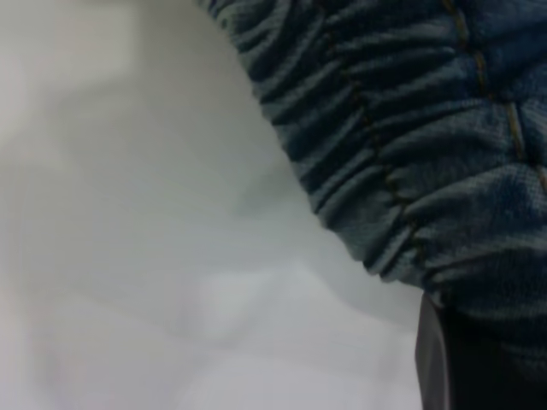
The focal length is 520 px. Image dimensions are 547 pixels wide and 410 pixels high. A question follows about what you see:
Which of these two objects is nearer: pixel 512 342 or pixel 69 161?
pixel 512 342

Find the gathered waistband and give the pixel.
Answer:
(385, 144)

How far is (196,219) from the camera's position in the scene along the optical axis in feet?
0.573

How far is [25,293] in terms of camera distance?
0.171 meters

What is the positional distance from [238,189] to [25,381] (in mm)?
97

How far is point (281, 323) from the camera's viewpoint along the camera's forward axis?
0.193 m

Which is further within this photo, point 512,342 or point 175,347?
point 175,347

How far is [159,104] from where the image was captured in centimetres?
16.6

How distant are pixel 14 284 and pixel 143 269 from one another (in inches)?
1.56

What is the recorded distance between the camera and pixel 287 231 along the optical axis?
0.182 metres

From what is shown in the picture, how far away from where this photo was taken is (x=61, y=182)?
0.164 metres

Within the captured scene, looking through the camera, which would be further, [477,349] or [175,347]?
[175,347]

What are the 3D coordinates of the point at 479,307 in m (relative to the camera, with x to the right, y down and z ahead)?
(0.043, 0.021, 0.115)

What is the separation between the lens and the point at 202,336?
7.35 inches

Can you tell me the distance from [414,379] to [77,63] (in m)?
0.171

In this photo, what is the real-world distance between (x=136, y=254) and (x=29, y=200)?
0.036 metres

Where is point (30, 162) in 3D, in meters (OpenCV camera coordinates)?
(-0.076, -0.015, 0.161)

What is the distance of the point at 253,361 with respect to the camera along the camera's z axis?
0.194m
